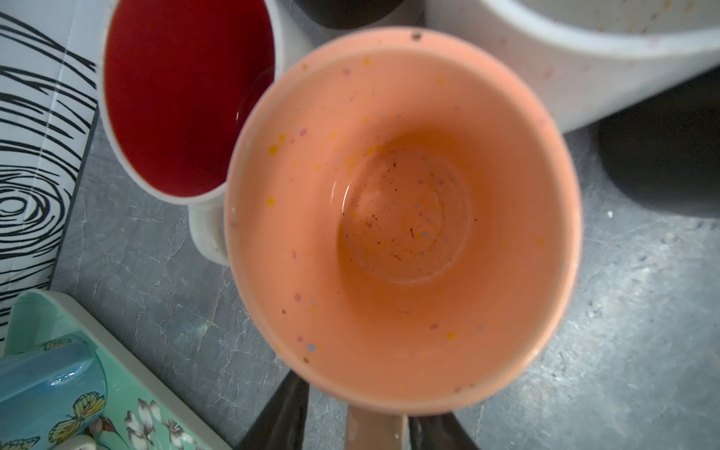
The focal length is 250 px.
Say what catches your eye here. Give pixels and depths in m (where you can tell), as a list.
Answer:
- red-lined mug (186, 98): 0.120 m
- handle (376, 428)

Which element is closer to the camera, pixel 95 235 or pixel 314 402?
pixel 314 402

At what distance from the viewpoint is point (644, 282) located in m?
0.125

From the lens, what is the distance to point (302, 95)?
68mm

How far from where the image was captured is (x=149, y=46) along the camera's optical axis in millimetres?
103

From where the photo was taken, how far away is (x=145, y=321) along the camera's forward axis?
0.220 meters

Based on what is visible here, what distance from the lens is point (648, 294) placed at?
0.125 meters

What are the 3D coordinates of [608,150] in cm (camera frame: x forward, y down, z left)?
(11.8, -3.5, -11.8)

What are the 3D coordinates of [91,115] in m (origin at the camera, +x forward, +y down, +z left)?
(0.242, -0.102, 0.256)

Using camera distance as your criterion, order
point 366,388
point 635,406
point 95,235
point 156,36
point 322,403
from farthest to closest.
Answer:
point 95,235 → point 322,403 → point 635,406 → point 156,36 → point 366,388

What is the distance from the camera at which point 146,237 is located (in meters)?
0.211

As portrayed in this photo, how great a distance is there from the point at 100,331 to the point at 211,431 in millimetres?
130

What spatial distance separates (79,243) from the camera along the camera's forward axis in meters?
0.234

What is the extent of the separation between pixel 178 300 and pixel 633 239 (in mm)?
301

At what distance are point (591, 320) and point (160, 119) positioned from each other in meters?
0.230

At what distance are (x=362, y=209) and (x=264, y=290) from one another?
3.10 inches

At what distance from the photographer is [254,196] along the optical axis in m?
0.077

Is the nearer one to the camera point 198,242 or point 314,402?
point 198,242
